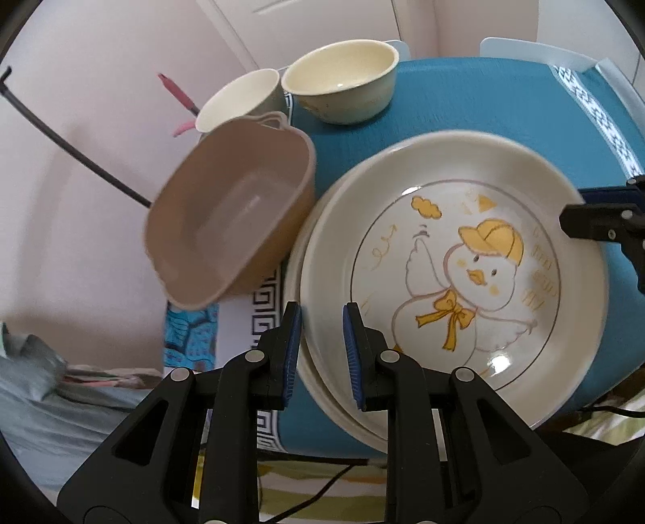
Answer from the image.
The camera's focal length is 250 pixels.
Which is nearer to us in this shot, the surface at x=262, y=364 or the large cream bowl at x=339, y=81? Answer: the surface at x=262, y=364
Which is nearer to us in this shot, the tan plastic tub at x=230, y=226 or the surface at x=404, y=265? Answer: the surface at x=404, y=265
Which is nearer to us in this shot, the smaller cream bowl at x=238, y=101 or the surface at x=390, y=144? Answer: the surface at x=390, y=144
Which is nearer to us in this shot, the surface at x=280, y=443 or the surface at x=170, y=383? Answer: the surface at x=170, y=383
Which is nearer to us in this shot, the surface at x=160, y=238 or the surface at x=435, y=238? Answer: the surface at x=435, y=238
